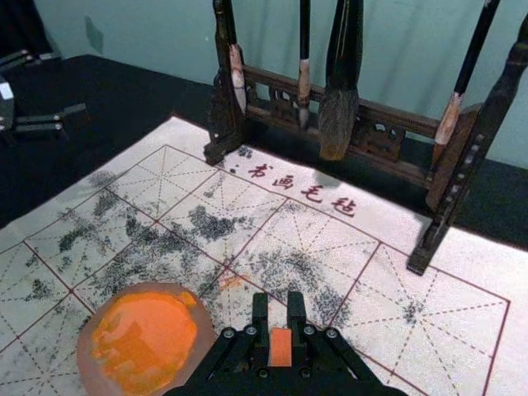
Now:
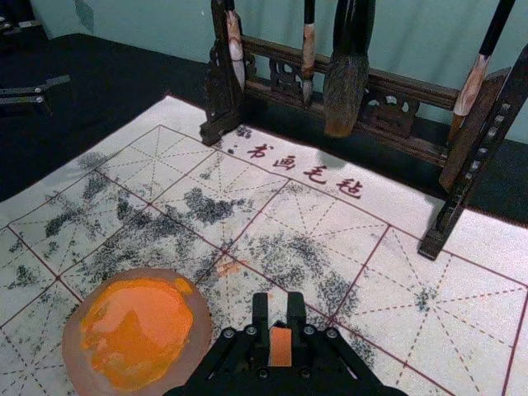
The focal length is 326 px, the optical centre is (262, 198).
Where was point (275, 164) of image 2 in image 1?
[274, 183]
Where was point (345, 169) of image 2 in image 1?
[340, 188]
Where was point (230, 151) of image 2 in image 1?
[232, 170]
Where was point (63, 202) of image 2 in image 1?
[75, 219]
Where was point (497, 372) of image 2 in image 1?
[476, 380]
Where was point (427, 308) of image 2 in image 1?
[414, 321]
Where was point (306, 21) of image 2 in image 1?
[302, 57]
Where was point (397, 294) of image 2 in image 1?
[386, 307]
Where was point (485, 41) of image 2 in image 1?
[458, 81]
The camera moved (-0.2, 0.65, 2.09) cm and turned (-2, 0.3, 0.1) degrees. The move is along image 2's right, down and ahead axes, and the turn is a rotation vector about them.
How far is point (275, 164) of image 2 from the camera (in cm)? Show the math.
Match in image 1: (274, 183)
Lens distortion: small
With the camera's turn undone = (274, 183) rotated by (2, -0.3, -0.1) degrees = (272, 172)
Disparity in y = 172 − 164 = 8 px, too small to triangulate
Depth ≈ 33.6 cm
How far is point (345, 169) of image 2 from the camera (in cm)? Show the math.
Match in image 1: (340, 188)
Lens distortion: small
With the camera's turn undone = (340, 188) rotated by (2, -0.3, -0.1) degrees = (338, 176)
Disparity in x = 338 − 345 = -7 px, too small to triangulate
Depth ≈ 31.6 cm
